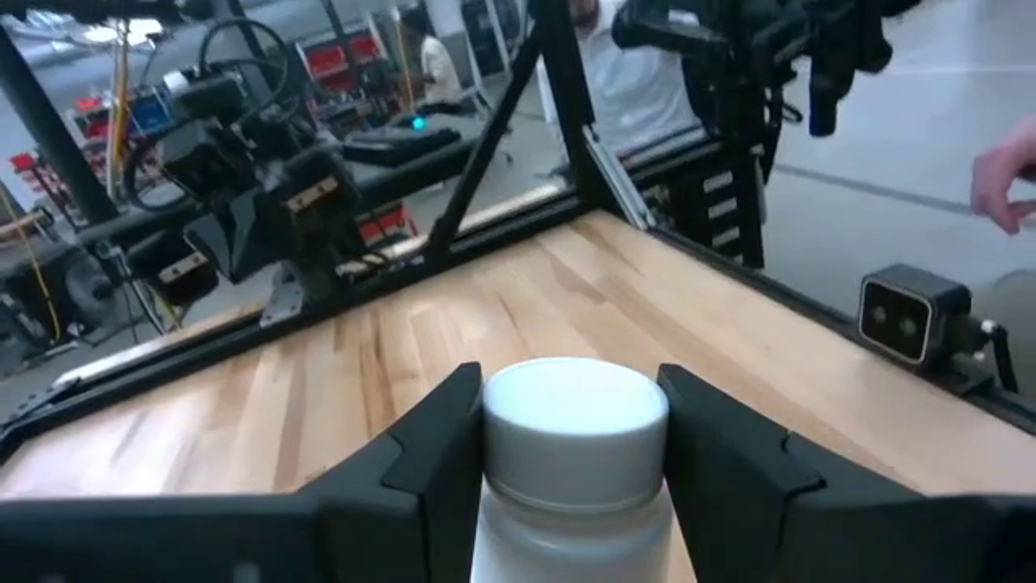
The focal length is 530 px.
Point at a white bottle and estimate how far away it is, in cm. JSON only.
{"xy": [577, 509], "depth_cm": 8.5}
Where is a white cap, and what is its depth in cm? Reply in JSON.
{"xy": [577, 412], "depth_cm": 8.9}
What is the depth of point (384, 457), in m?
0.067
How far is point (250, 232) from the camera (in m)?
0.402
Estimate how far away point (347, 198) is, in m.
0.438
